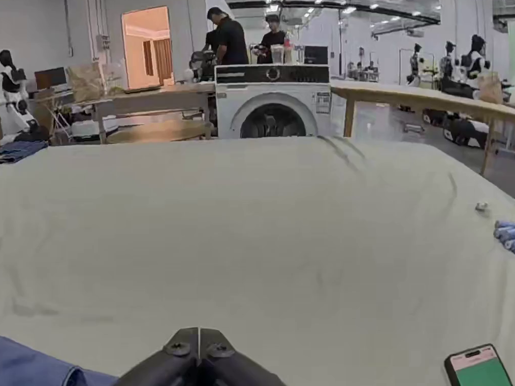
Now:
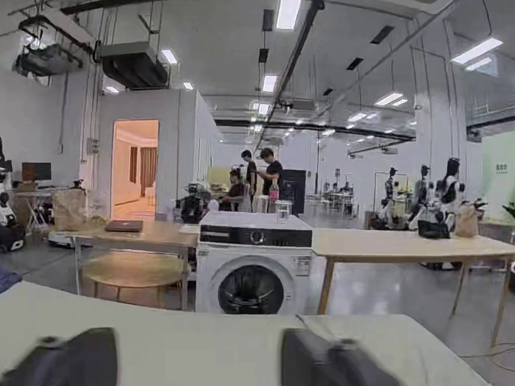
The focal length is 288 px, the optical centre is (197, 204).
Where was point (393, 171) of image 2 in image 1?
[418, 47]
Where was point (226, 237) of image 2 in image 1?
[243, 77]
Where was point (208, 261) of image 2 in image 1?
[228, 103]
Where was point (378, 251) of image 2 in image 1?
[397, 92]
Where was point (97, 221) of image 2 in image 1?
[116, 91]
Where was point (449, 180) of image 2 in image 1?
[474, 56]
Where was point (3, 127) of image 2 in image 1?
[8, 42]
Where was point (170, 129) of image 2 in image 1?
[180, 14]
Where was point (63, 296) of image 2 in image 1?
[87, 147]
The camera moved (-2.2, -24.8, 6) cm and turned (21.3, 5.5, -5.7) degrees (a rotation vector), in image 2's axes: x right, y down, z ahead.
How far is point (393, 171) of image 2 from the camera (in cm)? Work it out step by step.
Same point in image 1: (418, 47)
Lens distortion: too large to triangulate
Depth ~ 539.3 cm
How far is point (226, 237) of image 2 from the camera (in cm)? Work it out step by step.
Same point in image 1: (243, 77)
Lens distortion: too large to triangulate
Depth ~ 142.1 cm
